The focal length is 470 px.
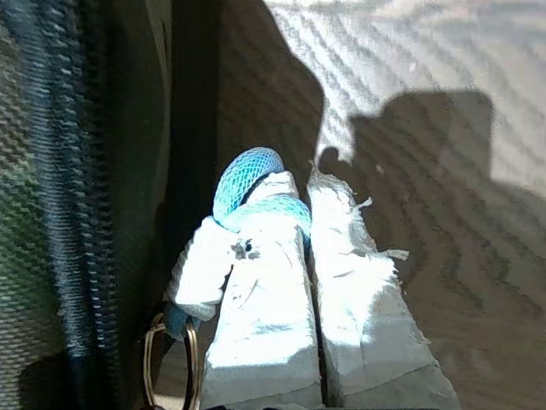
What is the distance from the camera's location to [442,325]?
0.242 meters

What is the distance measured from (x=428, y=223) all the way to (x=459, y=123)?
0.051m

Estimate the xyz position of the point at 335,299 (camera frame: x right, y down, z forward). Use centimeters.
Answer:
(1.1, 1.7, 8.4)

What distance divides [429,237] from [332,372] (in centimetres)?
17.5

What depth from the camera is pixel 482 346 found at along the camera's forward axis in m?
0.242

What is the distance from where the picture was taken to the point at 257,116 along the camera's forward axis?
236 millimetres

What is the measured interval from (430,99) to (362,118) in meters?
0.033

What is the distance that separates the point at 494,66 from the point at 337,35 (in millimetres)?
74

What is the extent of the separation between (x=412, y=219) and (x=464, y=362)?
0.084 m

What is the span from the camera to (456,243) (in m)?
0.234

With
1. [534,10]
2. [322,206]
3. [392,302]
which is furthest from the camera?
[534,10]

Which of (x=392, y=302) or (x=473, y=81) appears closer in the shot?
(x=392, y=302)

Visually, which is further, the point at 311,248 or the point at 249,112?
the point at 249,112

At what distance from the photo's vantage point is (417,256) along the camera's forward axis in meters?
0.237

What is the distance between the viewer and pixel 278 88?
0.232 m

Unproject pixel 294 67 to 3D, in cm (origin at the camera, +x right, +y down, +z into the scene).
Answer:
(1.0, -6.8, 22.9)

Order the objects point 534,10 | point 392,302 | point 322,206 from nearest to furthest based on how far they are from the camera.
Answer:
point 392,302, point 322,206, point 534,10

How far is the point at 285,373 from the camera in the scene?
70mm

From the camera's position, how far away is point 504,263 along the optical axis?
23.3 centimetres

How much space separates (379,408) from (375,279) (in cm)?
2.9

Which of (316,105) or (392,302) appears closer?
(392,302)

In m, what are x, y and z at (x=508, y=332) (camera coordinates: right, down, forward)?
(0.122, 0.066, 0.239)

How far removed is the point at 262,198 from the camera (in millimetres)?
104
